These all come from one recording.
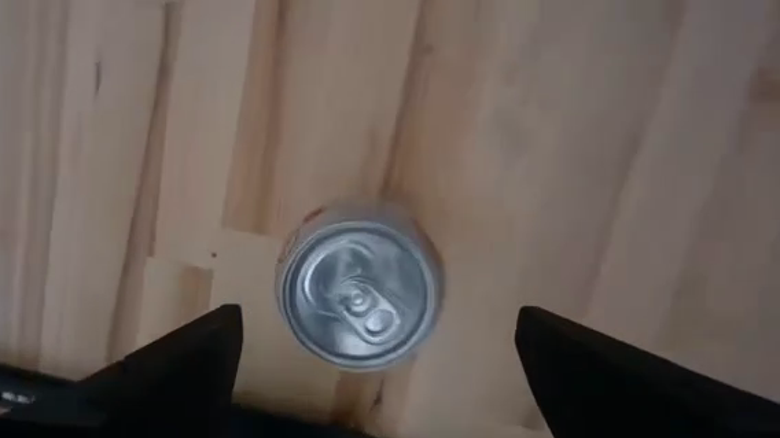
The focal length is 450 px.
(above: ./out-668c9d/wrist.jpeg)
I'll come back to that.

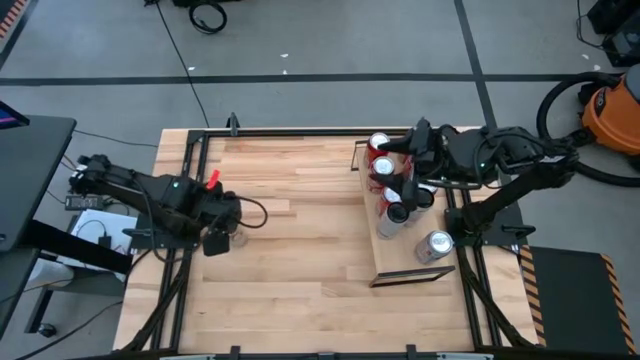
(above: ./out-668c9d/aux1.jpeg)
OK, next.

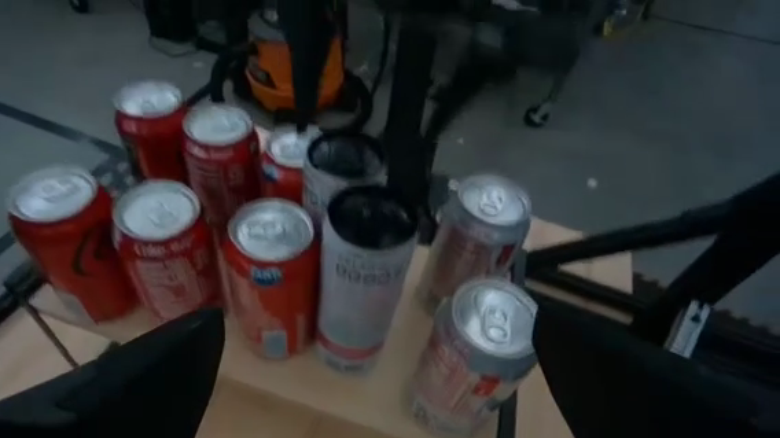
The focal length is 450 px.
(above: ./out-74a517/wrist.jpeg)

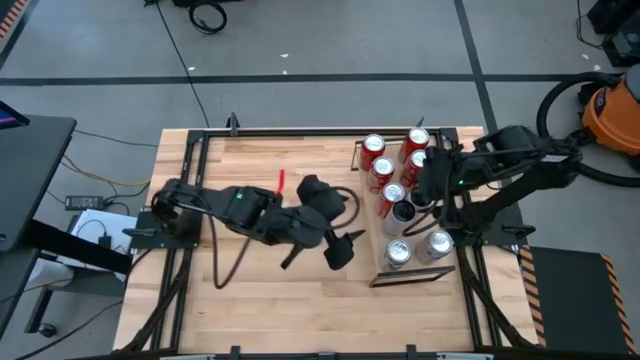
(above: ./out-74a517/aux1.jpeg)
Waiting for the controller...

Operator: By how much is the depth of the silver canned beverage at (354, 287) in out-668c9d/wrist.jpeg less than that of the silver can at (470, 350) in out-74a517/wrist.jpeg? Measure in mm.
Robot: 100 mm.
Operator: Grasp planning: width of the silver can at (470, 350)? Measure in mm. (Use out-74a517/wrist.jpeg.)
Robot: 59 mm.
